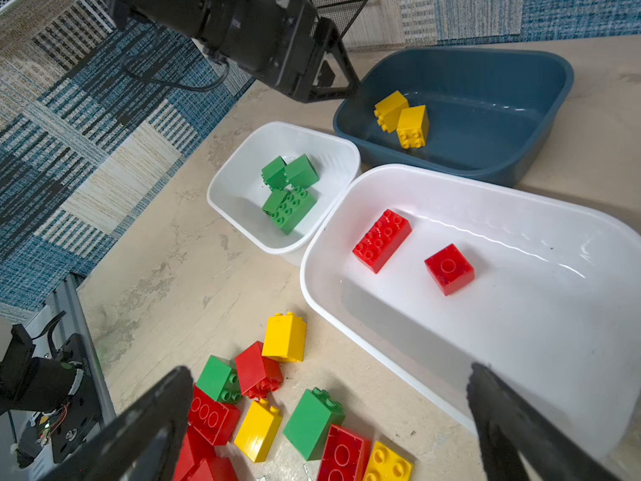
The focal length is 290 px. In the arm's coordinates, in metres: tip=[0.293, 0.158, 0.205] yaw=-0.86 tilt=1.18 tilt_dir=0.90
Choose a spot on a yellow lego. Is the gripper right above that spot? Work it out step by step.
Yellow lego: pixel (255, 437)
Spot straight below the gripper: (427, 431)
Error right in the image ≈ -0.162 m
Error up in the image ≈ 0.001 m
Image right, in the arm's axes = (cos(yaw), sin(yaw)) = (cos(-0.86), sin(-0.86)) = (0.652, -0.758)
Image up, in the arm's axes = (-sin(yaw), cos(yaw)) = (0.758, 0.652)
Move = error right × image right + error up × image up = -0.162 × (0.652, -0.758) + 0.001 × (0.758, 0.652) = (-0.105, 0.123) m
New position = tip + move = (0.293, 0.158) + (-0.105, 0.123) = (0.188, 0.281) m
Length of the move = √((-0.105)² + 0.123²) = 0.162 m
Lined up (within 0.02 m)? 0.162 ≥ 0.02, so no
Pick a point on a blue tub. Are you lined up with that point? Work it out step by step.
Blue tub: pixel (491, 95)
Spot straight below the gripper: (427, 431)
Error right in the image ≈ 0.153 m
Error up in the image ≈ 0.317 m
Image right, in the arm's axes = (cos(yaw), sin(yaw)) = (cos(-0.86), sin(-0.86)) = (0.652, -0.758)
Image up, in the arm's axes = (-sin(yaw), cos(yaw)) = (0.758, 0.652)
Move = error right × image right + error up × image up = 0.153 × (0.652, -0.758) + 0.317 × (0.758, 0.652) = (0.340, 0.091) m
New position = tip + move = (0.293, 0.158) + (0.340, 0.091) = (0.633, 0.249) m
Length of the move = √(0.340² + 0.091²) = 0.352 m
Lined up (within 0.02 m)? 0.352 ≥ 0.02, so no
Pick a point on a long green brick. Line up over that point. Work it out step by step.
Long green brick: pixel (316, 413)
Spot straight below the gripper: (427, 431)
Error right in the image ≈ -0.086 m
Error up in the image ≈ 0.013 m
Image right, in the arm's axes = (cos(yaw), sin(yaw)) = (cos(-0.86), sin(-0.86)) = (0.652, -0.758)
Image up, in the arm's axes = (-sin(yaw), cos(yaw)) = (0.758, 0.652)
Move = error right × image right + error up × image up = -0.086 × (0.652, -0.758) + 0.013 × (0.758, 0.652) = (-0.046, 0.074) m
New position = tip + move = (0.293, 0.158) + (-0.046, 0.074) = (0.247, 0.232) m
Length of the move = √((-0.046)² + 0.074²) = 0.087 m
Lined up already (within 0.02 m)? 0.087 ≥ 0.02, so no
